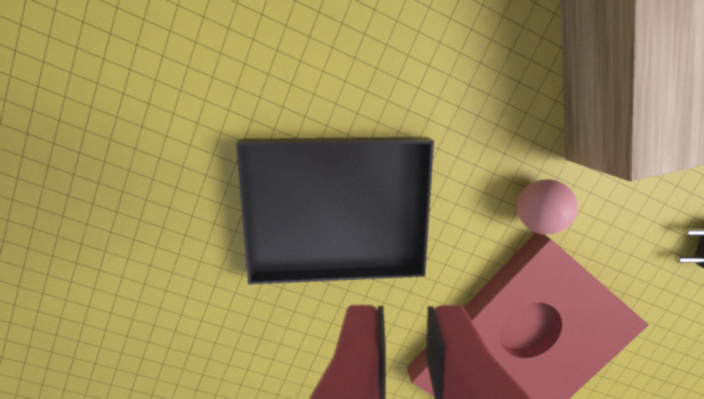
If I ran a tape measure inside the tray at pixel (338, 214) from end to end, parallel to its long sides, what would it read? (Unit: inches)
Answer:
~4.0 inches
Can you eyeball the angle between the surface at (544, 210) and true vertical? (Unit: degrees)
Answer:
~53 degrees
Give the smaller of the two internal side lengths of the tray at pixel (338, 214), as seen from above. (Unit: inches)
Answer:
~3.1 inches
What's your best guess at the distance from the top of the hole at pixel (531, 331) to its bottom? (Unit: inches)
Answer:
~0.4 inches
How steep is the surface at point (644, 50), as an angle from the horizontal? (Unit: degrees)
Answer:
~0 degrees
